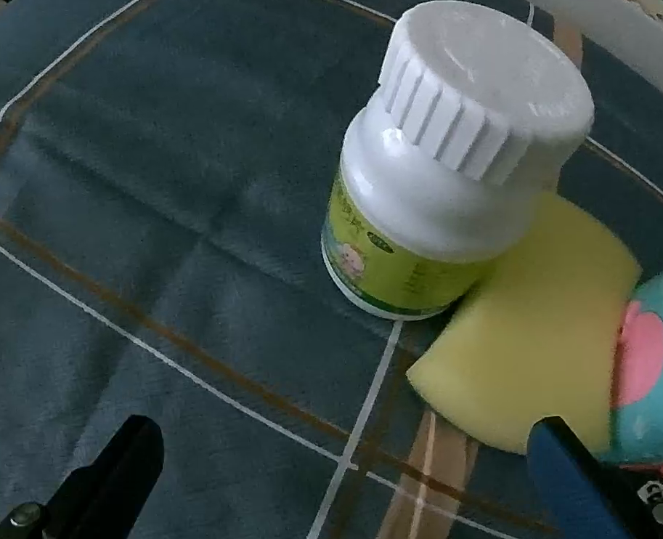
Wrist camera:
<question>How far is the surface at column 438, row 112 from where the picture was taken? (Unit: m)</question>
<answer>0.082 meters</answer>
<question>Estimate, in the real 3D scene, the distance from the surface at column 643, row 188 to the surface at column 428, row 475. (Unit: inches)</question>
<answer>8.4 inches</answer>
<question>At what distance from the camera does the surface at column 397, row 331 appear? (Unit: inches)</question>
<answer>6.4 inches</answer>
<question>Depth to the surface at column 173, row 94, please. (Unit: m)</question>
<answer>0.183 meters</answer>
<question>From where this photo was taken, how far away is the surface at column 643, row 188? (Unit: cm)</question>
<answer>22.0 centimeters</answer>
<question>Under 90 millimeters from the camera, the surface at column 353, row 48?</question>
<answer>No</answer>
